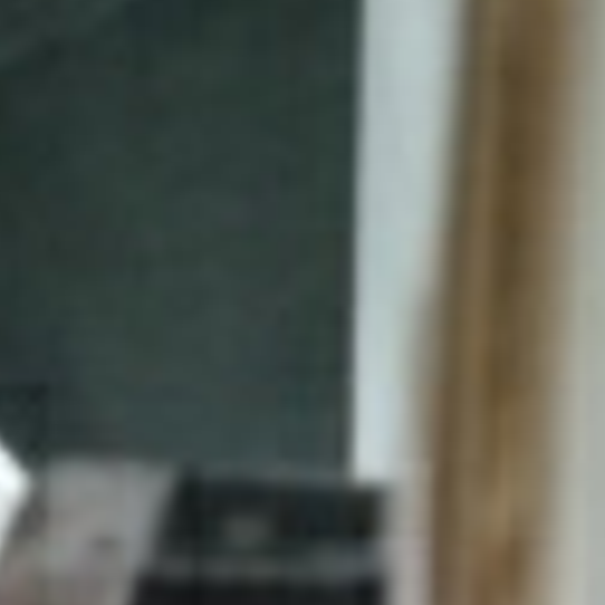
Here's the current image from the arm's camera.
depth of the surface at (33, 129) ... 68 centimeters.
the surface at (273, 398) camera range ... 74 centimeters.
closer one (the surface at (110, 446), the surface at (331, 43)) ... The surface at (331, 43).
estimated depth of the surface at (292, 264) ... 69 centimeters.
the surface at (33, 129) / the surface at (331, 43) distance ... 15 centimeters.
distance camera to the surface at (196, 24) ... 63 centimeters.
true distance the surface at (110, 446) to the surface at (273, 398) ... 11 centimeters.
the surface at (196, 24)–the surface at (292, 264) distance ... 12 centimeters.
